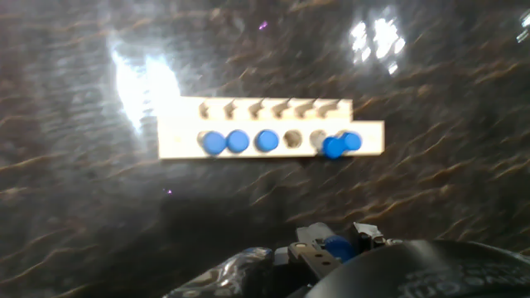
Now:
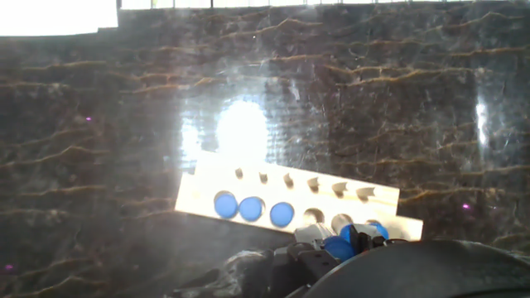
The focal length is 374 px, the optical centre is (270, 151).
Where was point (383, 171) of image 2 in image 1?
[333, 88]
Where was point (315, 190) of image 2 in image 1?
[280, 116]
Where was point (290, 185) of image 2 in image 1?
[256, 116]
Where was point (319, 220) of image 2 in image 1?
[294, 140]
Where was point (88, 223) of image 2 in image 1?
[55, 194]
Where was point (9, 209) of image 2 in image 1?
out of view
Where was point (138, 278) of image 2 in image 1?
[125, 235]
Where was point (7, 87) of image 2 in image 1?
out of view
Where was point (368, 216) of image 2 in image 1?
[335, 128]
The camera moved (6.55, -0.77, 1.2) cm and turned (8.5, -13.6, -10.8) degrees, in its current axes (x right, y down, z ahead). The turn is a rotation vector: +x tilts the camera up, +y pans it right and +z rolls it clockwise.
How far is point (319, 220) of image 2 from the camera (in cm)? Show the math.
Same point in image 1: (294, 140)
Lens distortion: small
Corrected for the turn = (294, 140) rotated by (-8.5, 13.6, 10.8) degrees = (383, 210)
Disparity in x = 383 - 319 = 64 px
Pixels from centre = 383 - 270 = 113 px
Depth = (focal length · move right - pixels from centre · move ahead) / disparity = (374 · 6.55 - 113 · 1.2) / 64 = (2449.7 - 135.6) / 64 = 2314.1 / 64 = 36.2 cm
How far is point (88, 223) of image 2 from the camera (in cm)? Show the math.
Same point in image 1: (55, 194)
Lens distortion: small
Corrected for the turn = (55, 194) rotated by (-8.5, 13.6, 10.8) degrees = (149, 214)
Disparity in x = 149 - 88 = 61 px
Pixels from centre = 149 - 270 = -121 px
Depth = (focal length · move right - pixels from centre · move ahead) / disparity = (374 · 6.55 - (-121) · 1.2) / 61 = (2449.7 - (-145.2)) / 61 = 2594.9 / 61 = 42.5 cm
